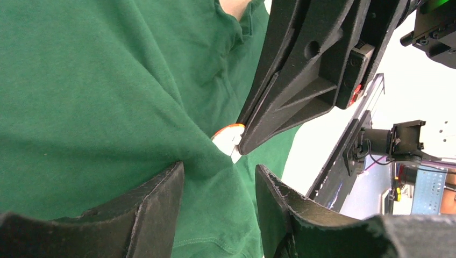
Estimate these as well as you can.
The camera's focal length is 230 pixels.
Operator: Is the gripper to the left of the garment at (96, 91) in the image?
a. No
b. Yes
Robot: a. No
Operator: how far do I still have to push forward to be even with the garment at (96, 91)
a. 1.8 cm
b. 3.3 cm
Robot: b. 3.3 cm
